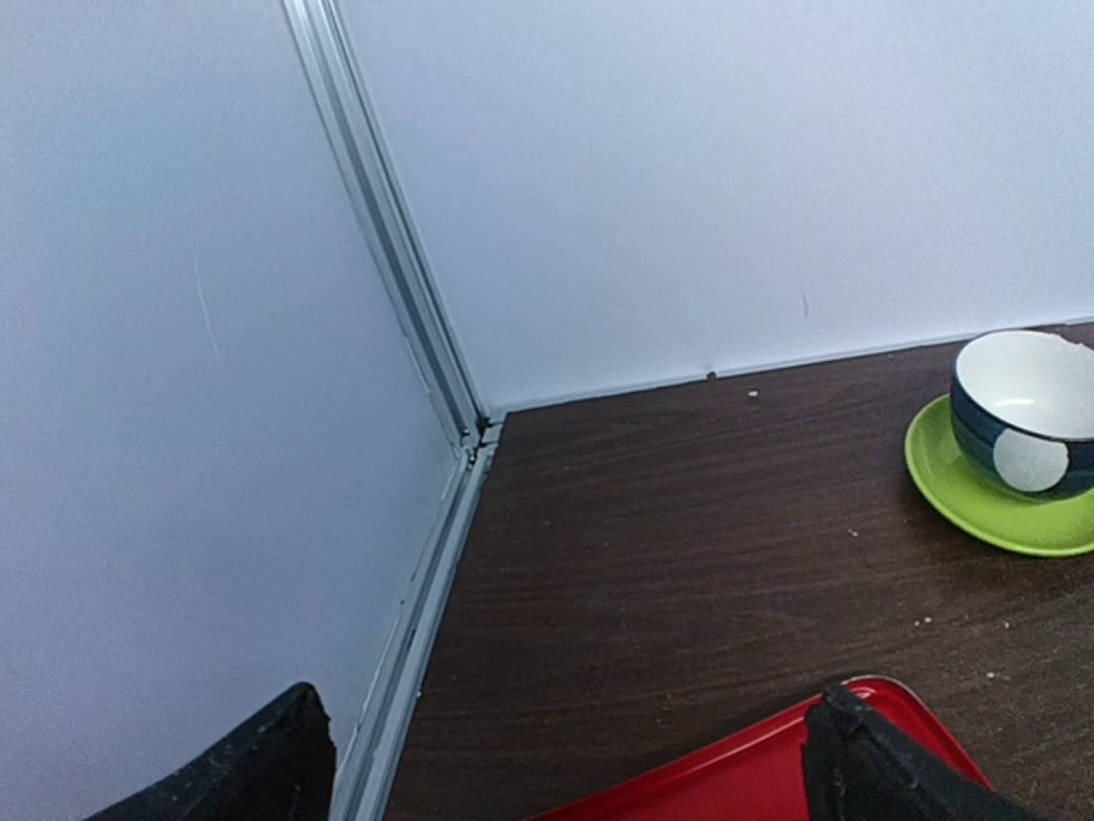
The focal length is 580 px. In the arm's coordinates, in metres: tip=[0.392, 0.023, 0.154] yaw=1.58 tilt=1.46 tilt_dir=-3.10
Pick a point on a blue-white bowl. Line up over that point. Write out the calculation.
Blue-white bowl: pixel (1023, 383)
Spot straight below the gripper: below the picture
Gap right in the picture ≈ 0.266 m
Gap up in the picture ≈ 0.201 m
Picture right, in the arm's axes = (cos(yaw), sin(yaw)) = (cos(1.58), sin(1.58)) = (-0.009, 1.000)
Picture up, in the arm's axes = (-sin(yaw), cos(yaw)) = (-1.000, -0.009)
Move = gap right * picture right + gap up * picture up = 0.266 * (-0.009, 1.000) + 0.201 * (-1.000, -0.009) = (-0.203, 0.264) m
Target = tip + move = (0.392, 0.023) + (-0.203, 0.264) = (0.189, 0.287) m
Distance to move = sqrt((-0.203)^2 + 0.264^2) = 0.333 m
Already lined up (within 0.02 m)? 0.333 >= 0.02, so no
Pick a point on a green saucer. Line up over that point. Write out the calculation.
Green saucer: pixel (1012, 522)
Spot straight below the gripper: below the picture
Gap right in the picture ≈ 0.211 m
Gap up in the picture ≈ 0.128 m
Picture right, in the arm's axes = (cos(yaw), sin(yaw)) = (cos(1.58), sin(1.58)) = (-0.009, 1.000)
Picture up, in the arm's axes = (-sin(yaw), cos(yaw)) = (-1.000, -0.009)
Move = gap right * picture right + gap up * picture up = 0.211 * (-0.009, 1.000) + 0.128 * (-1.000, -0.009) = (-0.130, 0.210) m
Target = tip + move = (0.392, 0.023) + (-0.130, 0.210) = (0.262, 0.233) m
Distance to move = sqrt((-0.130)^2 + 0.210^2) = 0.247 m
Already lined up (within 0.02 m)? 0.247 >= 0.02, so no
